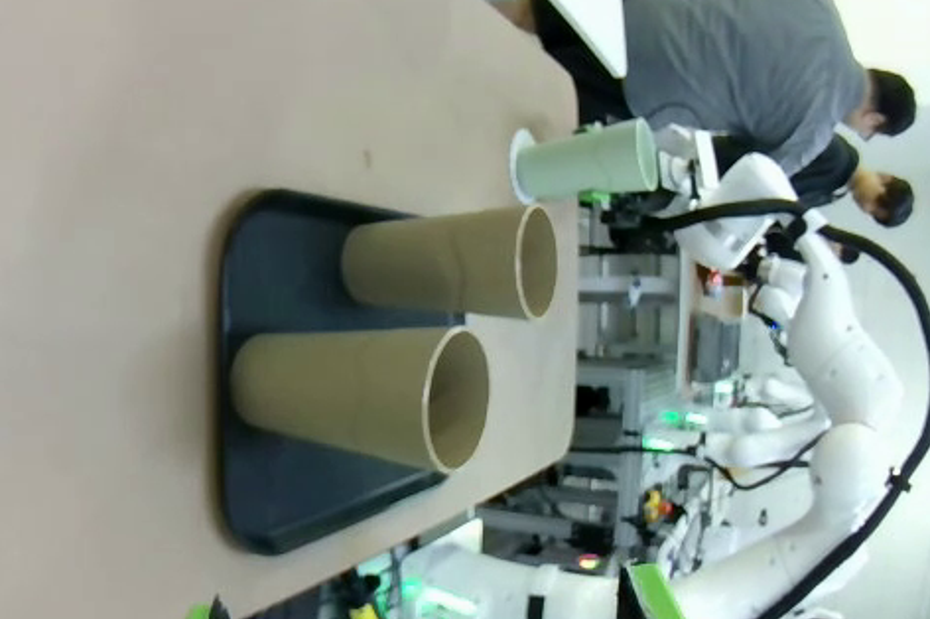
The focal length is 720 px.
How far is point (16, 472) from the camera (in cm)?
34.0
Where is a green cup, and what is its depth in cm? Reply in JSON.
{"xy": [611, 160], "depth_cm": 80.4}
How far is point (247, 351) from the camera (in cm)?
47.3
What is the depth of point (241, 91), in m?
0.470
